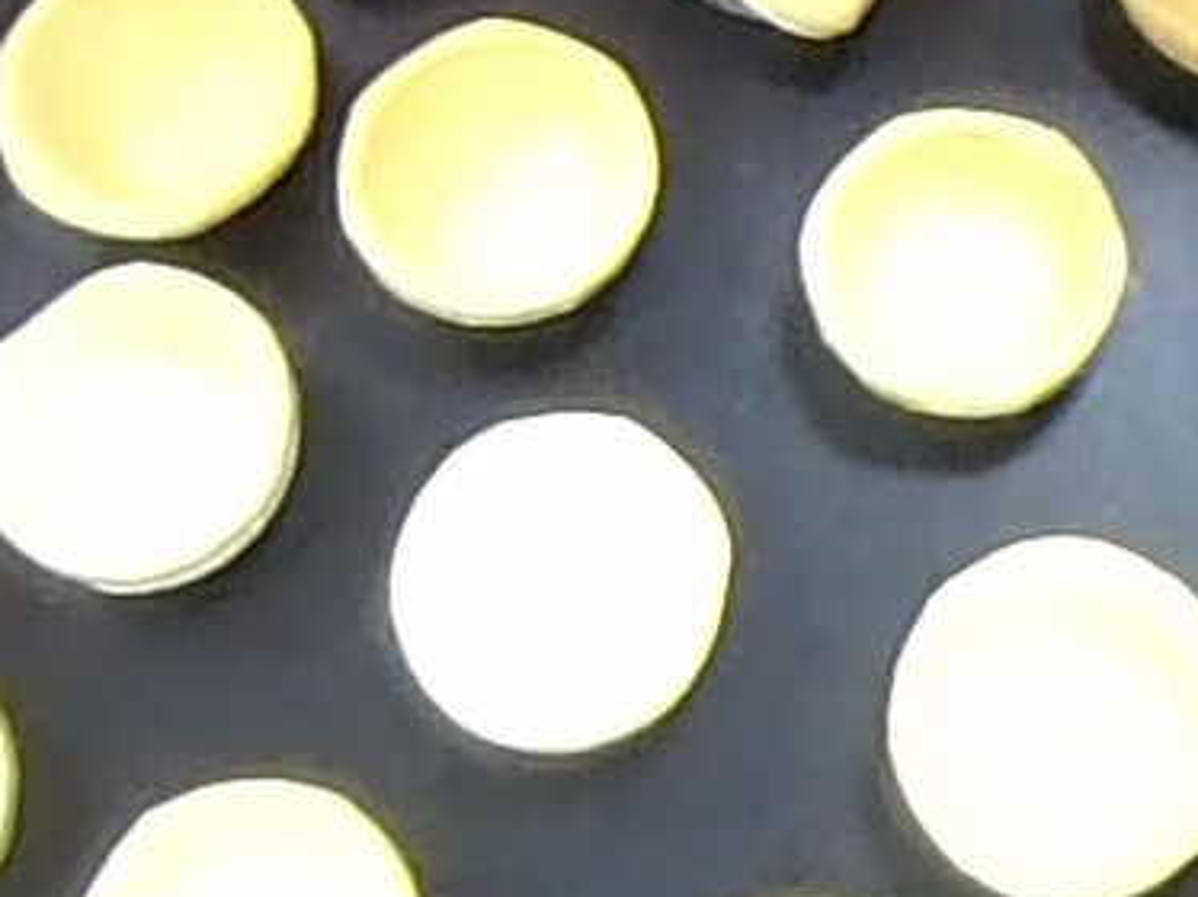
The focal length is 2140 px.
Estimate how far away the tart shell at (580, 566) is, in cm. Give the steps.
Endpoints: (558, 412), (558, 762)
Actual span: about 7.6 cm
Apparent span = 762 - 412 = 350 px
Distance = focal length * actual span / apparent span = 2140 * 7.6 / 350 = 46.5 cm
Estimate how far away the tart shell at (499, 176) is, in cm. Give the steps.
Endpoints: (335, 176), (662, 176)
Actual span: about 7.6 cm
Apparent span = 662 - 335 = 327 px
Distance = focal length * actual span / apparent span = 2140 * 7.6 / 327 = 49.7 cm
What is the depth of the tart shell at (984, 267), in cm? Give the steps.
Endpoints: (798, 267), (1129, 267)
Actual span: about 7.6 cm
Apparent span = 1129 - 798 = 331 px
Distance = focal length * actual span / apparent span = 2140 * 7.6 / 331 = 49.1 cm
